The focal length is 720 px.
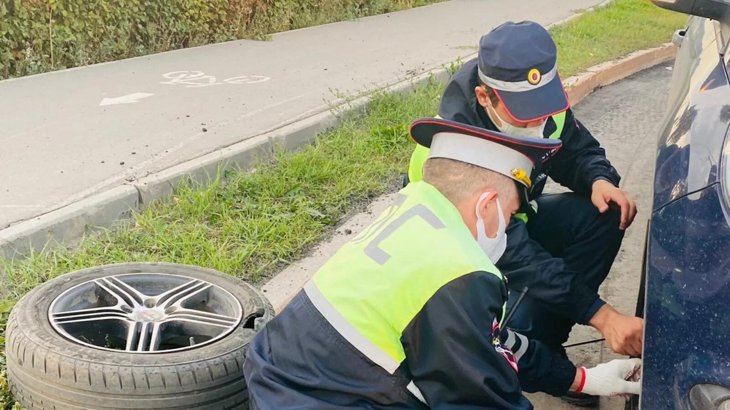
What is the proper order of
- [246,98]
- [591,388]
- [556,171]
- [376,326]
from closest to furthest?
[376,326]
[591,388]
[556,171]
[246,98]

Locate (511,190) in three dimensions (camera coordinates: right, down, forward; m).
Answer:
(0.39, -0.04, 1.91)

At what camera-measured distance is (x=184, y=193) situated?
405cm

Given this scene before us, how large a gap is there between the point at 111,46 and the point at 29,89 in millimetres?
1515

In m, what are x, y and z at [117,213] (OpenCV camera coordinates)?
(-1.33, 0.05, 3.86)

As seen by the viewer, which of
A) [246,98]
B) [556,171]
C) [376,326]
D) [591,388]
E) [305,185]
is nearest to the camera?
[376,326]

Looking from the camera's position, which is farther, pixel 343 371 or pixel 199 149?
pixel 199 149

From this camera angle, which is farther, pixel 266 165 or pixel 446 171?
pixel 266 165

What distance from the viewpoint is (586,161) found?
3076 mm

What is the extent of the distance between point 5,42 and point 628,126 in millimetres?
5706

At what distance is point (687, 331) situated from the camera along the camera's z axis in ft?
5.47

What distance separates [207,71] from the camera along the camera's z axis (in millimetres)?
7230

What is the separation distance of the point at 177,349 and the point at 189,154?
258 cm

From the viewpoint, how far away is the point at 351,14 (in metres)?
11.6

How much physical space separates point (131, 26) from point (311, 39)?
8.07ft

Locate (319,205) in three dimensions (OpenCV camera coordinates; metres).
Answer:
(-0.26, 0.00, 4.12)

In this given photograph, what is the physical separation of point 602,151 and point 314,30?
7.56 meters

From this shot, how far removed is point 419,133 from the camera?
2.05 meters

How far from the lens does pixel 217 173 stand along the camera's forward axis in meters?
4.37

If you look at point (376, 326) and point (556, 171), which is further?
point (556, 171)

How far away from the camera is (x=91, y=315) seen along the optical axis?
2436mm

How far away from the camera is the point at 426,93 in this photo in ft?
20.9

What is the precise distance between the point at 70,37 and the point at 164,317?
214 inches
